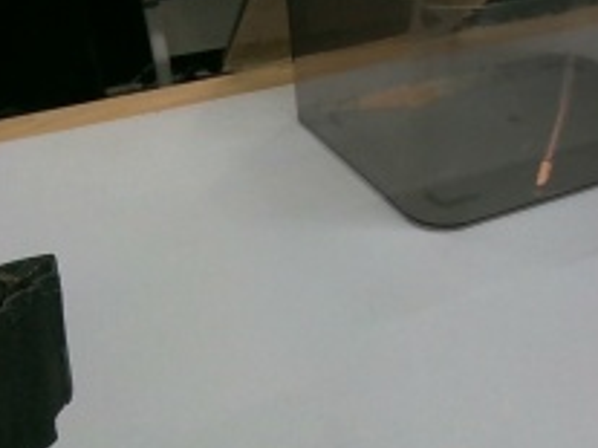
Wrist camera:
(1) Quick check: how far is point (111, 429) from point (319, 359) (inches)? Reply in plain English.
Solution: ~2.9 in
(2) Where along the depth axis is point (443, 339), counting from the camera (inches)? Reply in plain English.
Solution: I'd estimate 8.9 in.
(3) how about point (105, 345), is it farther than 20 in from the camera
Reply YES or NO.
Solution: NO.
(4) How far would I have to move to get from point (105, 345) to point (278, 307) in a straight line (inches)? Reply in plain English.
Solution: It's about 2.7 in.
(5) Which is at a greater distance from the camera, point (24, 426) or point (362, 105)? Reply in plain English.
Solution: That's point (362, 105).
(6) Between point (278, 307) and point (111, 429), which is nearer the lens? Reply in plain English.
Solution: The closer one is point (111, 429).
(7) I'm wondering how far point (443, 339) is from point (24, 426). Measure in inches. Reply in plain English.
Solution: Somewhere around 6.8 in.
